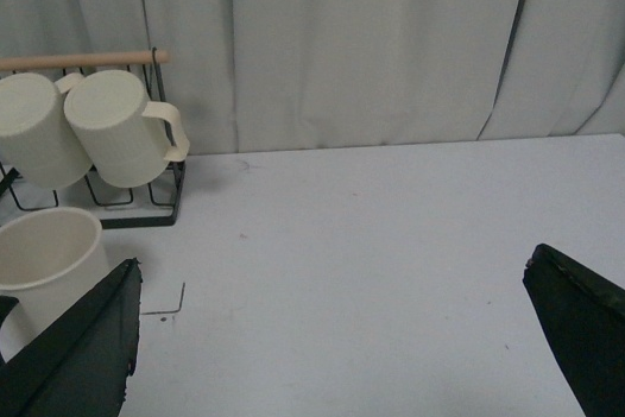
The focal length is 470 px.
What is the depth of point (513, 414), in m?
0.331
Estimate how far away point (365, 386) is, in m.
0.353
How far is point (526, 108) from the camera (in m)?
0.625
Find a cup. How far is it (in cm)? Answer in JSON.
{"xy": [118, 125], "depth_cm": 41.9}
